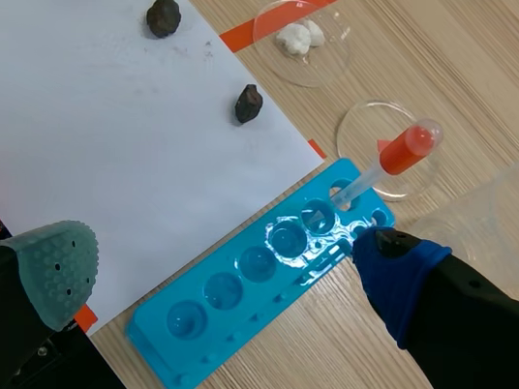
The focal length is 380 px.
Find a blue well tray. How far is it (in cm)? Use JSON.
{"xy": [247, 311], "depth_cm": 18.9}
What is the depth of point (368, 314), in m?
0.282
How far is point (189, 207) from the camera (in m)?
0.269
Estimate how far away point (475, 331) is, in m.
0.077
